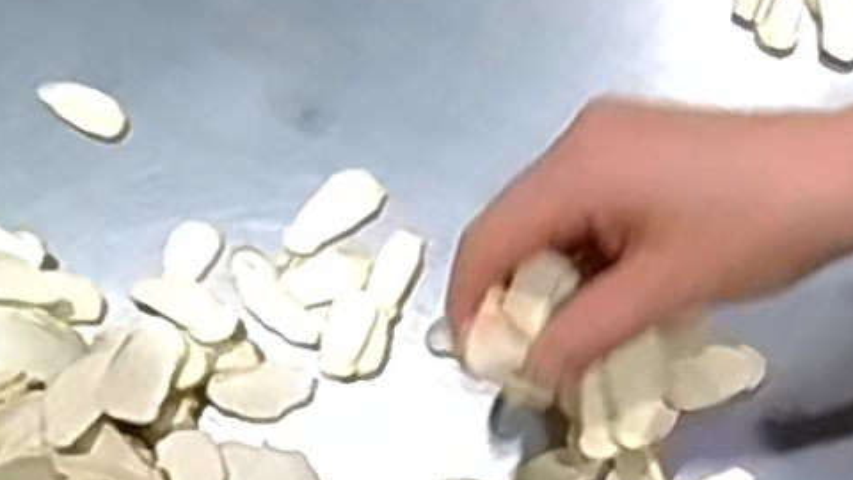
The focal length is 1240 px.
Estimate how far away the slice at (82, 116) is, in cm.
45.8
